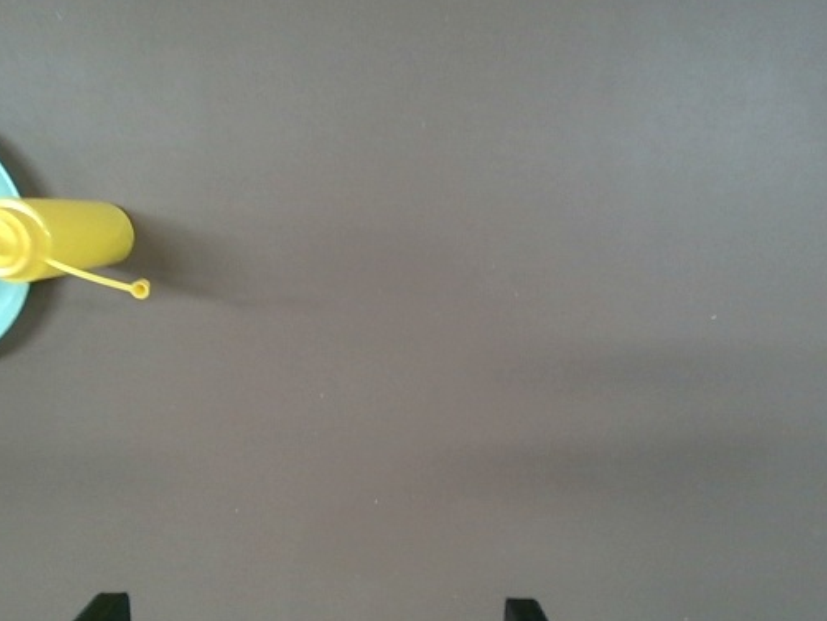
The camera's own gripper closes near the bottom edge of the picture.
**Question:** How far do I shift left or right to line up with the yellow squeeze bottle (centimetres)? No need to be exact.
**Answer:** Left by 18 cm.

**Question:** Approach-axis distance from fingertips to the yellow squeeze bottle, please. [centimetres] No need to be exact.
**Answer:** About 20 cm.

